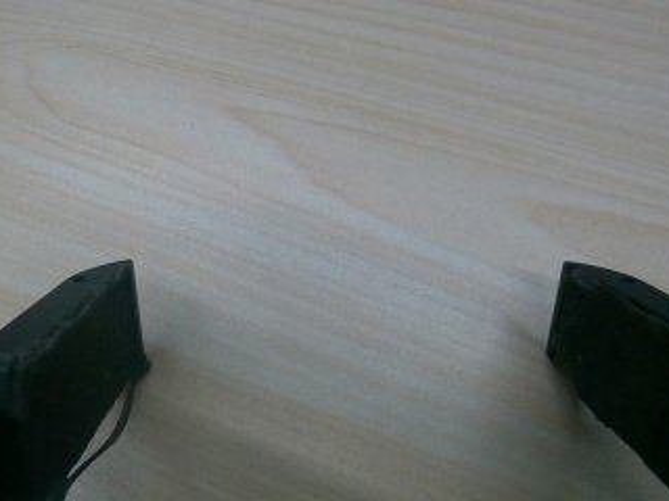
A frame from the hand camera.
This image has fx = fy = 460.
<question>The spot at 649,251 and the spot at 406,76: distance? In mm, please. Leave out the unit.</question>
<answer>83</answer>
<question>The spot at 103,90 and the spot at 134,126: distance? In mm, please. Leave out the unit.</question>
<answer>19</answer>
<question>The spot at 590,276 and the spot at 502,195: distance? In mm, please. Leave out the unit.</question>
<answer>46</answer>
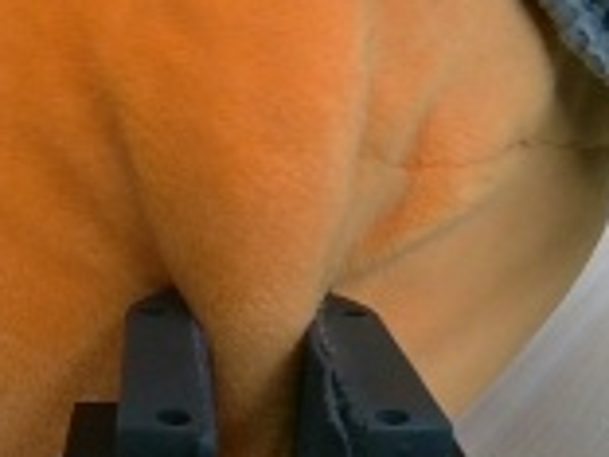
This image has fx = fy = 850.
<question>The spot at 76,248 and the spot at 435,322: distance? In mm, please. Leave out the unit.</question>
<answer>53</answer>
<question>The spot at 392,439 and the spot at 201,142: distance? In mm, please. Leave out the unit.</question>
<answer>34</answer>
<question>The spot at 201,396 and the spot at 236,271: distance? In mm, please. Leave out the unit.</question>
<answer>16</answer>
